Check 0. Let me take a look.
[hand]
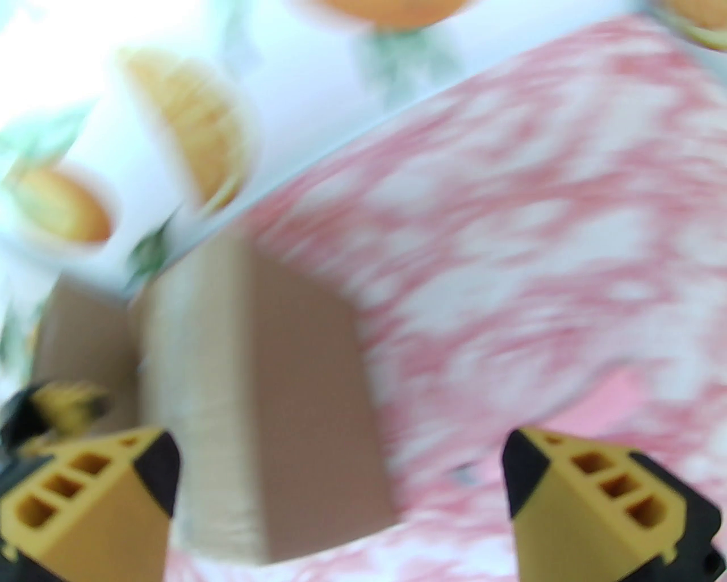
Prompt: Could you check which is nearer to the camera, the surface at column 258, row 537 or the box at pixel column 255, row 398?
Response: The surface at column 258, row 537.

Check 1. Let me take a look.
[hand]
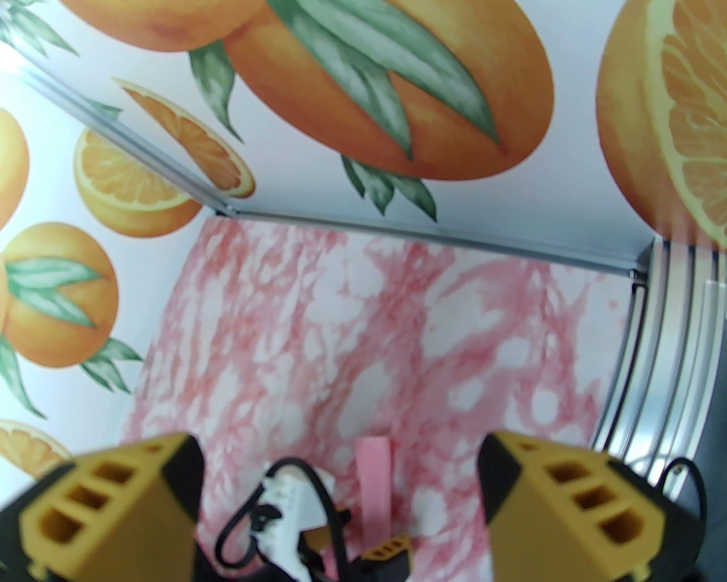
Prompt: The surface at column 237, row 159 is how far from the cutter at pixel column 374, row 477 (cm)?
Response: 44.9 cm.

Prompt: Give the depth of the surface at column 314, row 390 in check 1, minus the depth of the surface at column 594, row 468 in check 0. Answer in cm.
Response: 33.5 cm.

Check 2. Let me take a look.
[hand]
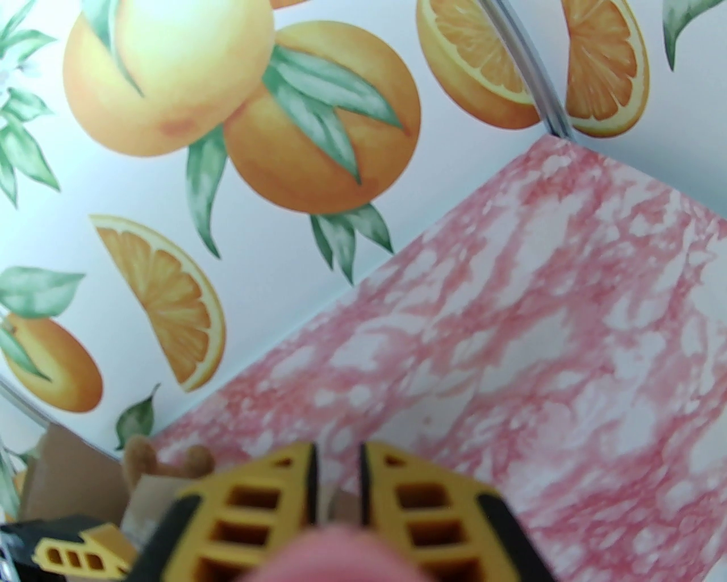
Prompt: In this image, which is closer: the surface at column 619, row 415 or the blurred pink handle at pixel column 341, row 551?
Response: The blurred pink handle at pixel column 341, row 551.

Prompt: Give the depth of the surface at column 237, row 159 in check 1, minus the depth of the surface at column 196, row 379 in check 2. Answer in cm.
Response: -12.5 cm.

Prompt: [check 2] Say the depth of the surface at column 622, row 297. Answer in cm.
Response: 27.4 cm.

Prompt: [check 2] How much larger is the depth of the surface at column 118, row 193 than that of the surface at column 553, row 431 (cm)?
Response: 20.9 cm.

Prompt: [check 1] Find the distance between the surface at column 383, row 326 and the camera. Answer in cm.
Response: 38.4 cm.

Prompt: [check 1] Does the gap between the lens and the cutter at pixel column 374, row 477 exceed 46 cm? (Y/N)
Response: N.

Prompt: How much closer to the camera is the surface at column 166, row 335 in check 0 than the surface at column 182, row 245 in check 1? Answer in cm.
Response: 43.0 cm.

